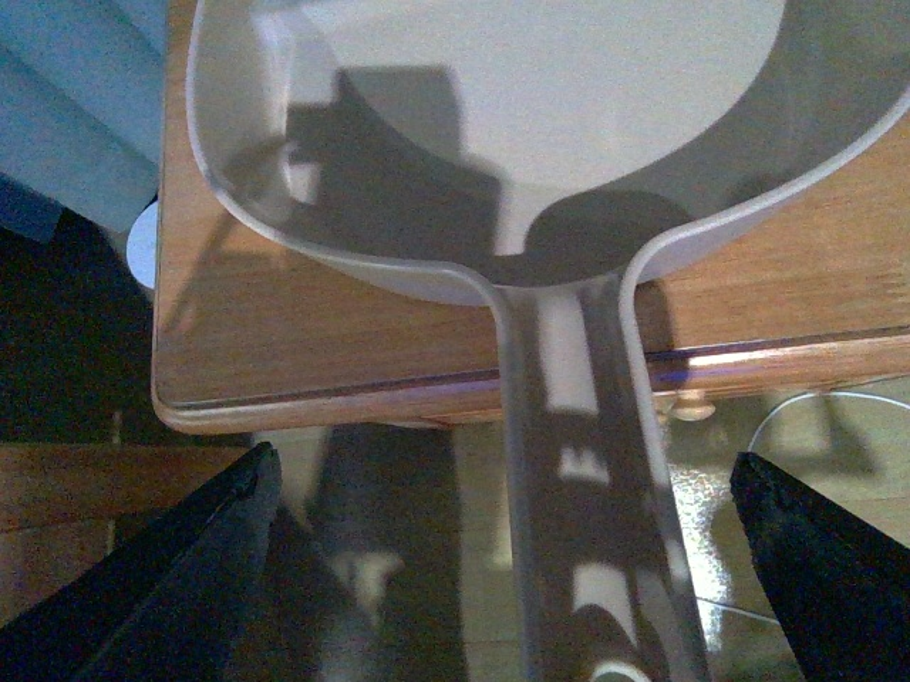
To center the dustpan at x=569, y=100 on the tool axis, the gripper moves 3.3 cm right and 4.5 cm up.
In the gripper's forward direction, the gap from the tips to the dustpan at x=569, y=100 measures 14.3 cm.
